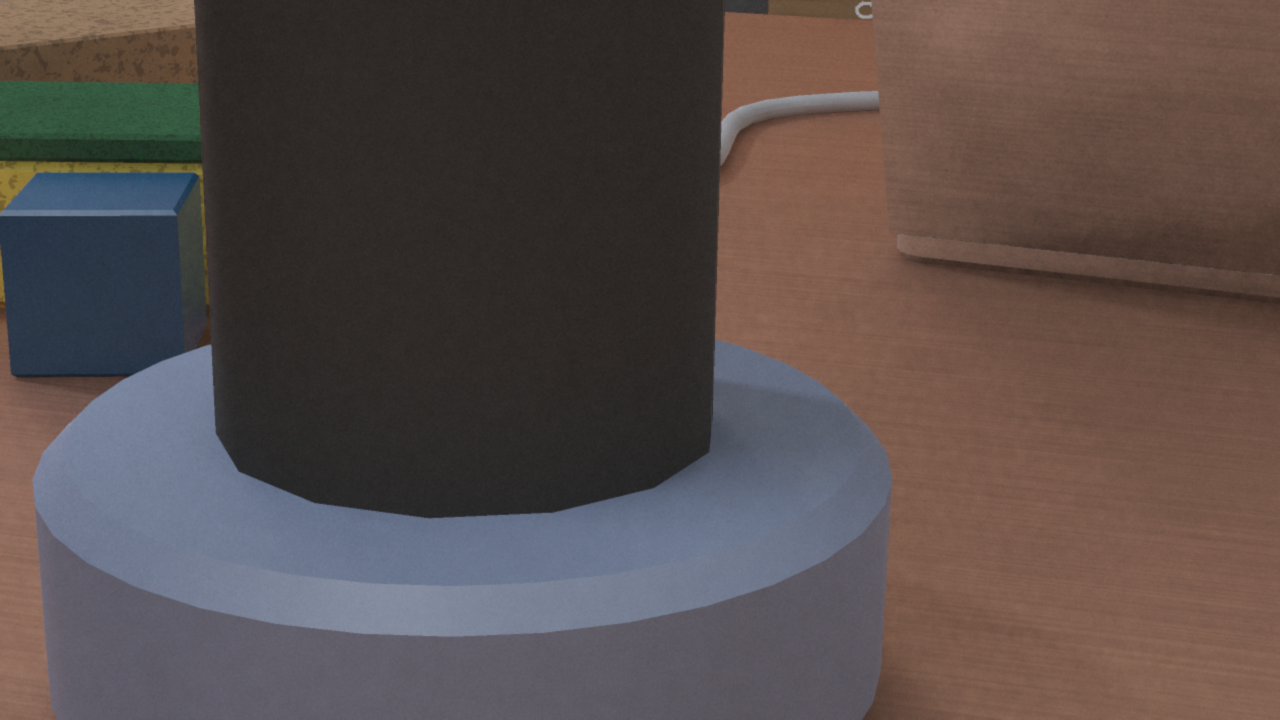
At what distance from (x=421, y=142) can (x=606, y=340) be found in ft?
0.106

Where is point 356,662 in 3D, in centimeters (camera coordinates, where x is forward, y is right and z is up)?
(21.9, -3.0, -3.2)

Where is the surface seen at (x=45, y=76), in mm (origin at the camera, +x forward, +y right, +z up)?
(487, -141, 67)

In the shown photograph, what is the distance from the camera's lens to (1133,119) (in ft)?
1.422

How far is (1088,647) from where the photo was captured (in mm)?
288

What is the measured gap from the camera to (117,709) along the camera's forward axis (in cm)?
23.6

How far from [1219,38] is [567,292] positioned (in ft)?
0.745

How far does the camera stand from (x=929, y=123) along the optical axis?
1.484 ft

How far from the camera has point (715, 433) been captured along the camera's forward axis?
0.873ft

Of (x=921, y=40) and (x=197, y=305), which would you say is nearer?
(x=197, y=305)

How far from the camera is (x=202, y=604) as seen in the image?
22.3cm

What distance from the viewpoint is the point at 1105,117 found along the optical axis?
0.436 meters

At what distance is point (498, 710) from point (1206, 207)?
0.886ft

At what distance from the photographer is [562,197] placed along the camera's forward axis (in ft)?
0.750

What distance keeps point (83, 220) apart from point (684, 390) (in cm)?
17.2

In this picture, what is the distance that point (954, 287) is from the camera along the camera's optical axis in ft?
1.511

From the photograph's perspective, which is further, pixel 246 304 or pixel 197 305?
pixel 197 305

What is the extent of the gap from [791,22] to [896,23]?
0.391m

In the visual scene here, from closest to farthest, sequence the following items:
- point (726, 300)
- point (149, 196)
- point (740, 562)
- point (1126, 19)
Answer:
point (740, 562), point (149, 196), point (1126, 19), point (726, 300)

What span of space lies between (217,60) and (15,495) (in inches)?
4.93

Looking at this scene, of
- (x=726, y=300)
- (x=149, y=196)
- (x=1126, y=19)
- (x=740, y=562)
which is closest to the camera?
(x=740, y=562)

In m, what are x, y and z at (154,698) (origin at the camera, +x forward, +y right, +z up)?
(0.231, -0.054, -0.038)

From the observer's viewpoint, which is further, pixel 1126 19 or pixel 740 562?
pixel 1126 19
